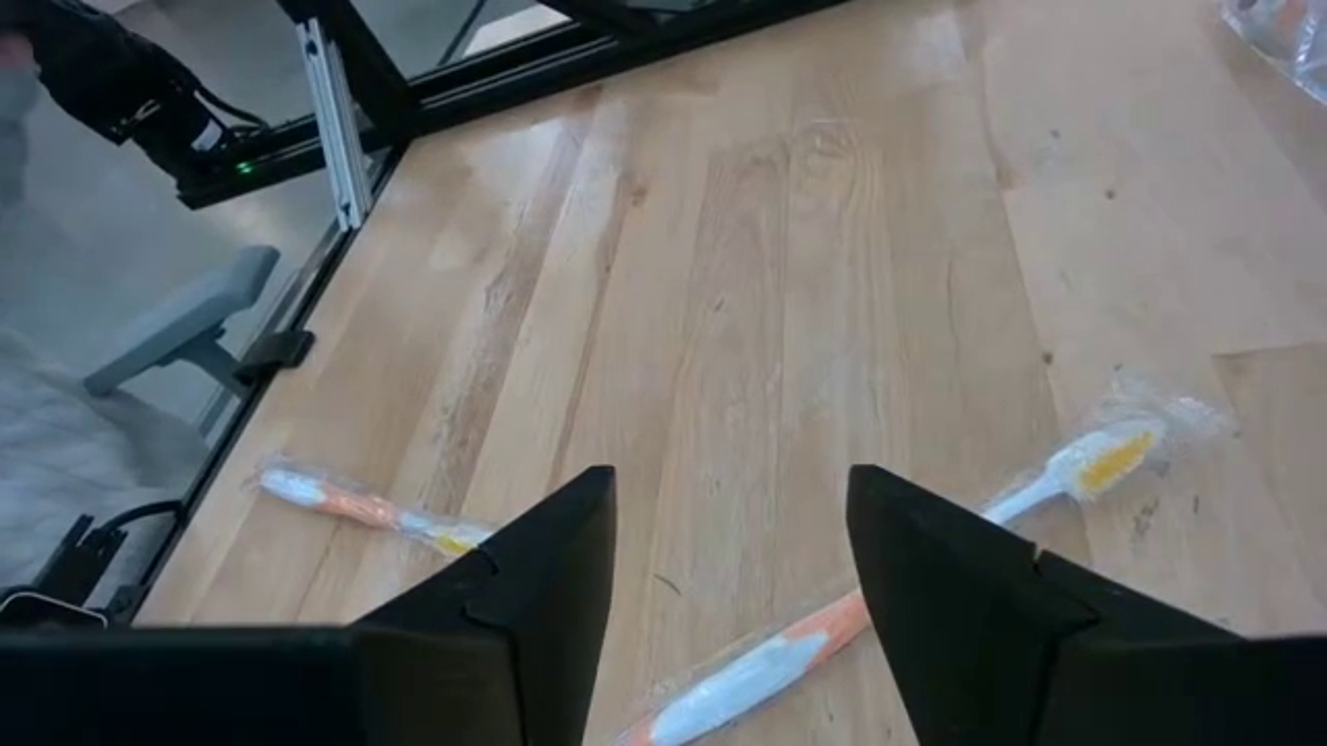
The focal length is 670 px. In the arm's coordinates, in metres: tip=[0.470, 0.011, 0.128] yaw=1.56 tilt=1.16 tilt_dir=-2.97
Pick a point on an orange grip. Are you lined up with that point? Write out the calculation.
Orange grip: at (838, 620)
Where the gripper would land, going straight down: (858, 711)
Error right in the picture: about 0.000 m
Error up in the picture: about 0.025 m
Picture right, in the arm's axes = (cos(yaw), sin(yaw)) = (cos(1.56), sin(1.56)) = (0.011, 1.000)
Picture up, in the arm's axes = (-sin(yaw), cos(yaw)) = (-1.000, 0.011)
Move = error right * picture right + error up * picture up = 0.000 * (0.011, 1.000) + 0.025 * (-1.000, 0.011) = (-0.025, 0.000) m
Goal = tip + move = (0.470, 0.011) + (-0.025, 0.000) = (0.445, 0.011) m
Length of the move = sqrt((-0.025)^2 + 0.000^2) = 0.025 m
Lined up (within 0.02 m)? 0.025 >= 0.02, so no
